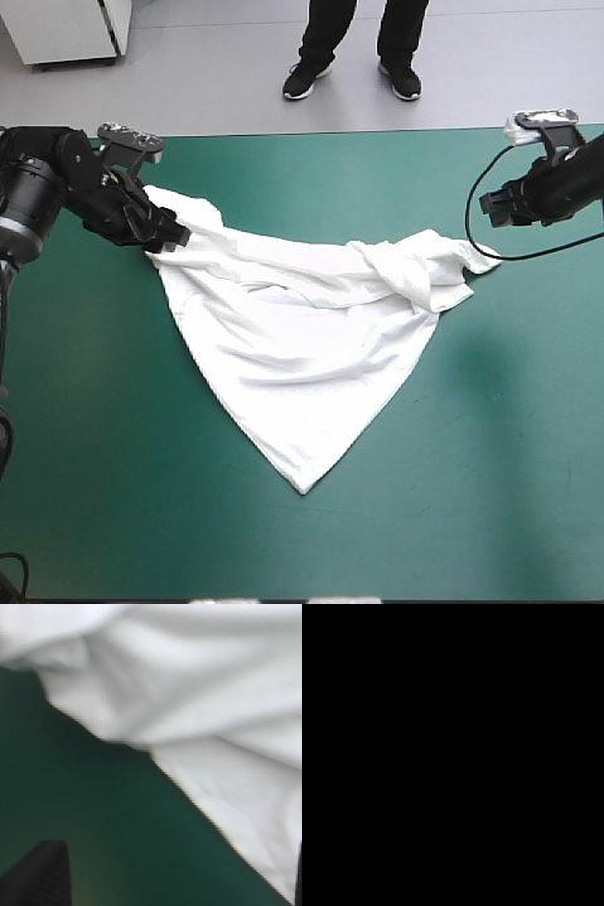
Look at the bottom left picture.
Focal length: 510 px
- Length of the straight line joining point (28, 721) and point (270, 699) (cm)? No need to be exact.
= 13
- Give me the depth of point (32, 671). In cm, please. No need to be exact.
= 27
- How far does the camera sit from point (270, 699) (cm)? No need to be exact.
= 24
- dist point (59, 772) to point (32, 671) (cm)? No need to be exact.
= 6
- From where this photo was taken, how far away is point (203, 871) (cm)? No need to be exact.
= 26
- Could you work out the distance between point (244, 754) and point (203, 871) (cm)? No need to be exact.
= 6
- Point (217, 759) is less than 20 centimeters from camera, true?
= No
